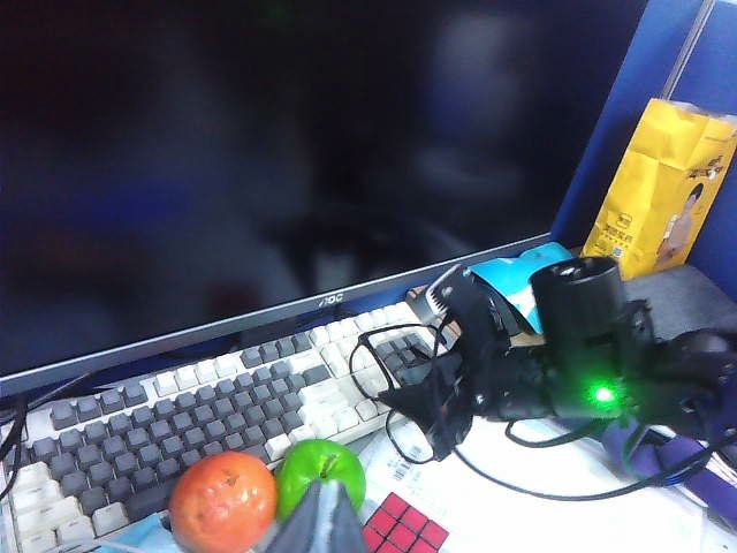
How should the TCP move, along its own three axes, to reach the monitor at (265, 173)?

Left by 6.7 centimetres, down by 2.6 centimetres, forward by 26.6 centimetres

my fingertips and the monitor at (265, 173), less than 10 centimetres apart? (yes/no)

No

